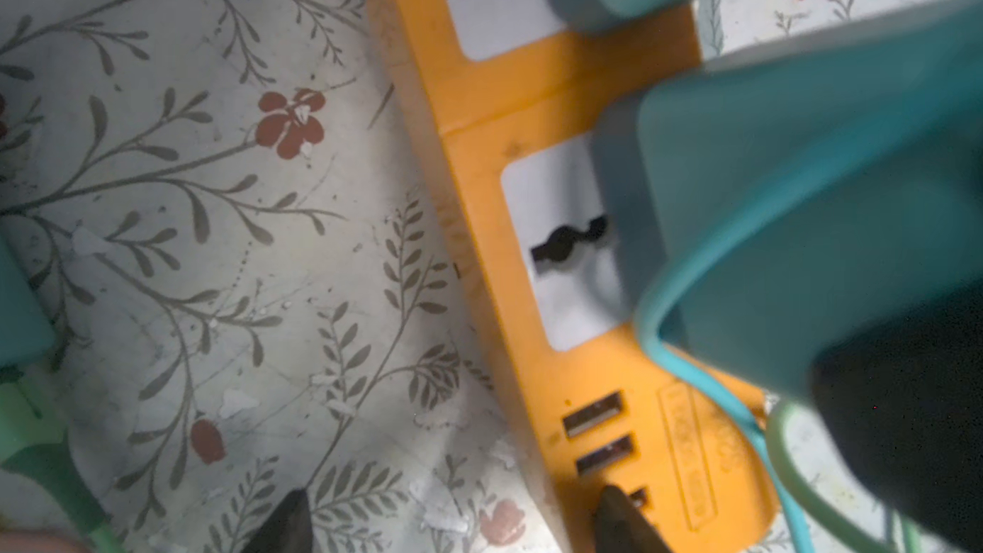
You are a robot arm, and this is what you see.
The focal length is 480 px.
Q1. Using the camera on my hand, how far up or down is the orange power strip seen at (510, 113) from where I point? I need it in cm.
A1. 7.0 up

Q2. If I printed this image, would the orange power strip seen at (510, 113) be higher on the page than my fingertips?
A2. yes

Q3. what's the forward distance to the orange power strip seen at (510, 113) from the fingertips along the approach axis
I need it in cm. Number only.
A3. 1.8

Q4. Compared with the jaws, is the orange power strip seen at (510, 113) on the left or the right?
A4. right

